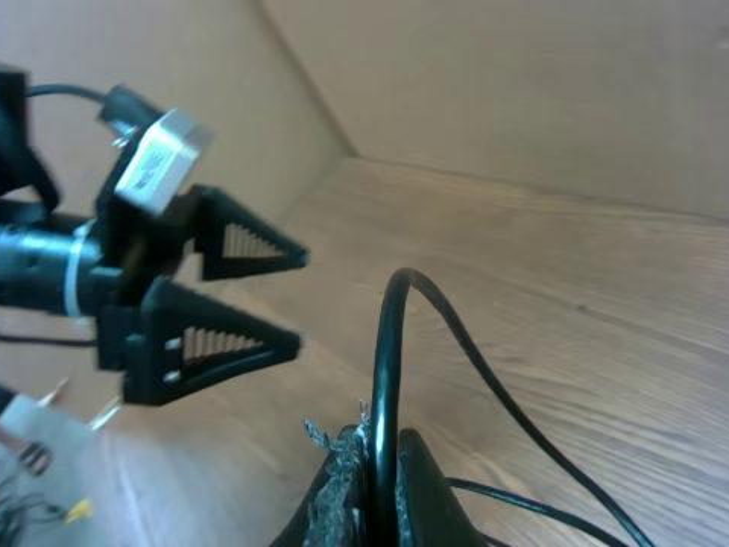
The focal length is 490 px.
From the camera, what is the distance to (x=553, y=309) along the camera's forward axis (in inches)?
23.34

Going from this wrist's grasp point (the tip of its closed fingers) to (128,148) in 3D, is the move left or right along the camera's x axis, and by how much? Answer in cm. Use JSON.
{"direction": "left", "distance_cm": 11.4}

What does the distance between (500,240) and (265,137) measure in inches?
21.77

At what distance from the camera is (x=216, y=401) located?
82.0 centimetres

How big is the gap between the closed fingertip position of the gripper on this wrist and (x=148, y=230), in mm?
225

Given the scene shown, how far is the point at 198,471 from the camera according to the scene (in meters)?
0.742

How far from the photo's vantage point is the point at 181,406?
0.860m

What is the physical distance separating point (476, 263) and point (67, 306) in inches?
21.44

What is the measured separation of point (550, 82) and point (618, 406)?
14.64 inches

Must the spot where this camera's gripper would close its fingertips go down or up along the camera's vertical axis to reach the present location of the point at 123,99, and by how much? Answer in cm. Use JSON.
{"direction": "up", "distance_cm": 12.1}

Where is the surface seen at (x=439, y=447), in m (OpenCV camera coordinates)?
(0.086, 0.199, 0.560)

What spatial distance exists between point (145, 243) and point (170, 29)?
0.749 metres

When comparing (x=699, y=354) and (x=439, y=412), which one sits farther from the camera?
(x=439, y=412)

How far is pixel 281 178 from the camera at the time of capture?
1066mm

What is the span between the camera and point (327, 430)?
2.172 feet

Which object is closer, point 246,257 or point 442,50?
point 246,257

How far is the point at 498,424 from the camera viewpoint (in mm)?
539

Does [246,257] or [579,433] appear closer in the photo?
[246,257]

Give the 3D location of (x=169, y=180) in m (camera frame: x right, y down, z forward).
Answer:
(-0.091, -0.044, 0.237)

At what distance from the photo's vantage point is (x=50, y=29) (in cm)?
77.2

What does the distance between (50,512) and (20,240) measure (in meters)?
2.504

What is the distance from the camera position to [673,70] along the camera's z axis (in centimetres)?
45.4

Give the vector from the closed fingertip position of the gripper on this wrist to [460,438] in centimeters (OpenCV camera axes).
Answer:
(10.4, 15.2, 45.7)

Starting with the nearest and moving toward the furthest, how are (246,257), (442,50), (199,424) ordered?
(246,257)
(442,50)
(199,424)

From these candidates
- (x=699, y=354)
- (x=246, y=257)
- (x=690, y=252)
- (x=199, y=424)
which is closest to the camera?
(x=246, y=257)

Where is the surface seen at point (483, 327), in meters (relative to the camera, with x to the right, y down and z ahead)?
(0.155, 0.070, 0.630)

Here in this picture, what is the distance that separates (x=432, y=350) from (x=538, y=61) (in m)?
0.377
